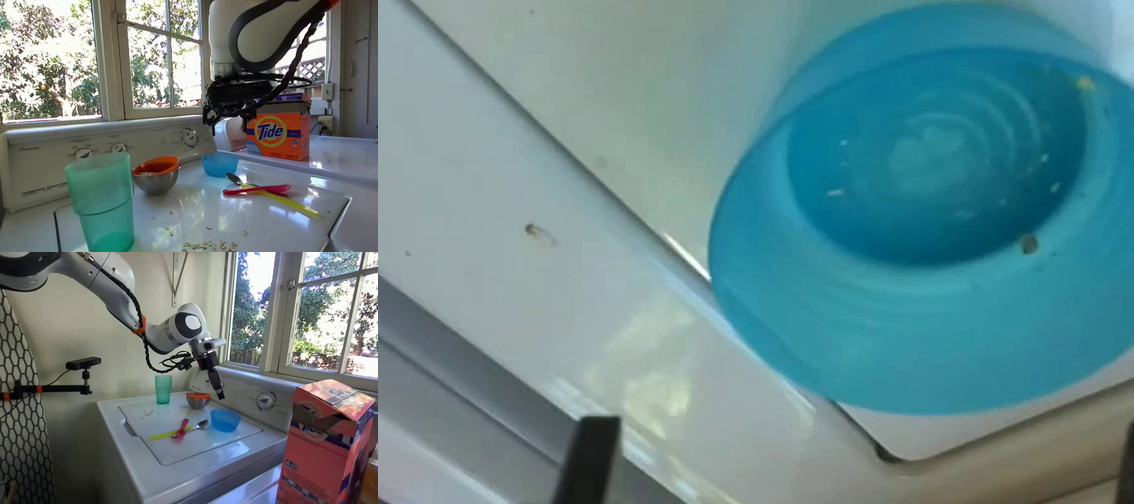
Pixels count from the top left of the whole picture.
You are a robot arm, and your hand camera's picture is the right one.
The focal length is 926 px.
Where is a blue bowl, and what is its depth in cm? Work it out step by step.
Location: (951, 324)
Opposite edges: (792, 109), (1123, 353)
Size in pixels = √((1123 - 792)² + (353 - 109)²) = 411 px
Physical size ≈ 11.9 cm
Depth = focal length · physical size / size in pixels = 926 · 11.9 / 411 = 26.8 cm
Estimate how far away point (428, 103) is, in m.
0.268
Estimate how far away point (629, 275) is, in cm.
30.9
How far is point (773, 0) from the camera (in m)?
0.236
